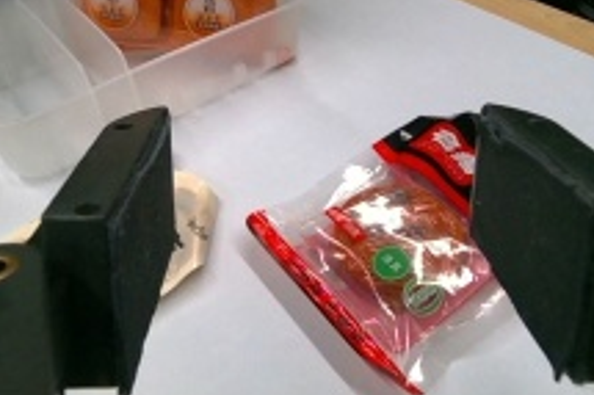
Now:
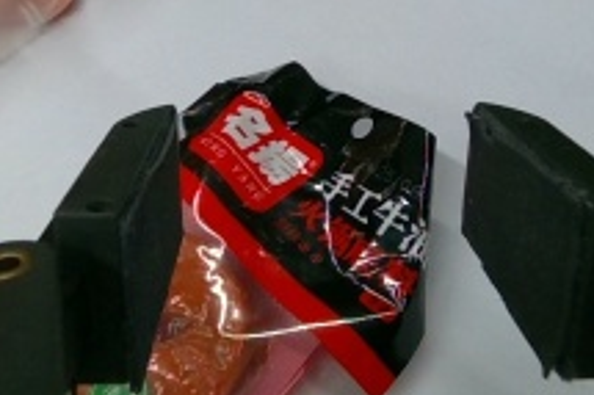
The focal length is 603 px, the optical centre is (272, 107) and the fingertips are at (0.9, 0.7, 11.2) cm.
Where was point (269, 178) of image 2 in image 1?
[464, 169]
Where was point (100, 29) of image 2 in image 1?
[312, 77]
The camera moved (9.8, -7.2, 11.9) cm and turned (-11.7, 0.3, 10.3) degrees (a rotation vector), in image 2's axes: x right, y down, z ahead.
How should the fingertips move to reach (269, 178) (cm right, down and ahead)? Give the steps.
Match in image 1: (464, 169)
Lens distortion: small
Without the rotation = (464, 169) rotated by (11.7, -0.3, -10.3) degrees = (459, 11)
Disparity in x = 459 - 269 = 190 px
Pixels from centre = 459 - 272 = 187 px
Depth = (focal length * move right - pixels from centre * move ahead) / disparity = (603 * 9.8 - 187 * 11.9) / 190 = (5909.4 - 2225.3) / 190 = 3684.1 / 190 = 19.4 cm
Right of the camera = (x - centre x) * depth / focal length = (269 - 272) * 19.4 / 603 = -0.1 cm
Down from the camera = (y - centre y) * depth / focal length = (178 - 107) * 19.4 / 603 = 2.3 cm
From the fingertips = (right, down, depth) - fingertips = (-0.1, 2.3, 19.4) - (0.9, 0.7, 11.2) = (-1.0, 1.6, 8.2) cm
Would closing now pinch that exact spot? no
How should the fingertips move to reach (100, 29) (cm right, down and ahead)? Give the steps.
Match in image 1: (312, 77)
Lens distortion: small
Without the rotation = (312, 77) rotated by (11.7, -0.3, -10.3) degrees = (293, -56)
Disparity in x = 293 - 100 = 193 px
Pixels from centre = 293 - 272 = 21 px
Depth = (focal length * move right - pixels from centre * move ahead) / disparity = (603 * 9.8 - 21 * 11.9) / 193 = (5909.4 - 249.9) / 193 = 5659.5 / 193 = 29.3 cm
Right of the camera = (x - centre x) * depth / focal length = (100 - 272) * 29.3 / 603 = -8.4 cm
Down from the camera = (y - centre y) * depth / focal length = (29 - 107) * 29.3 / 603 = -3.8 cm
From the fingertips = (right, down, depth) - fingertips = (-8.4, -3.8, 29.3) - (0.9, 0.7, 11.2) = (-9.3, -4.5, 18.1) cm
Would closing now pinch that exact spot? no
